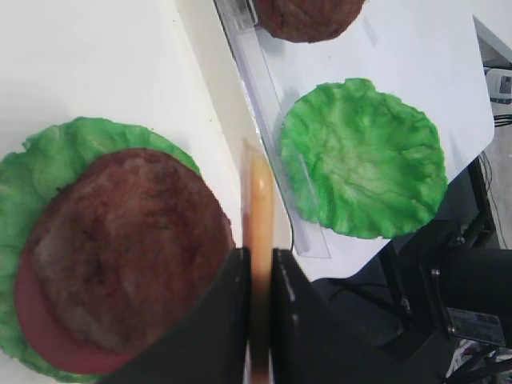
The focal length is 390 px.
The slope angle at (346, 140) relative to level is 82°.
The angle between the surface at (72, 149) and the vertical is 84°.
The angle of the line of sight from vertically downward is 40°.
